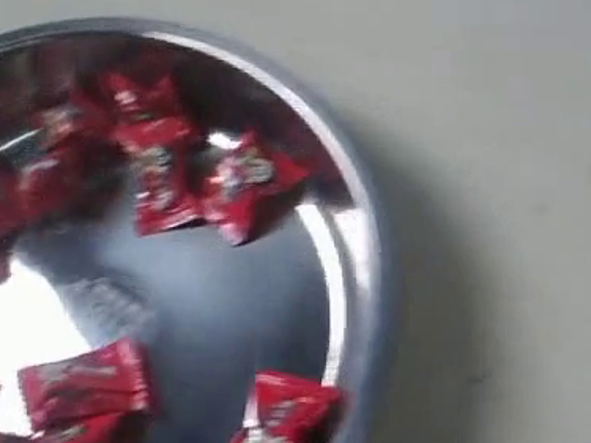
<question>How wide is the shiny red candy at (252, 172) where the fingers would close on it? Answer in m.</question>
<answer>I'd say 0.025 m.</answer>
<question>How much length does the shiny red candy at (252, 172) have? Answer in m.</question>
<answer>My estimate is 0.037 m.</answer>
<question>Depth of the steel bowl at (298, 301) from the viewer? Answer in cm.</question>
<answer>Maybe 29.2 cm.</answer>
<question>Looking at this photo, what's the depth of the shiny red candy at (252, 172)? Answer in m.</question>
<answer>0.297 m or so.</answer>
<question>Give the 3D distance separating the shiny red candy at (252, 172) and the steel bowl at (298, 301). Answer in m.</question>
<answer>That's roughly 0.053 m.</answer>
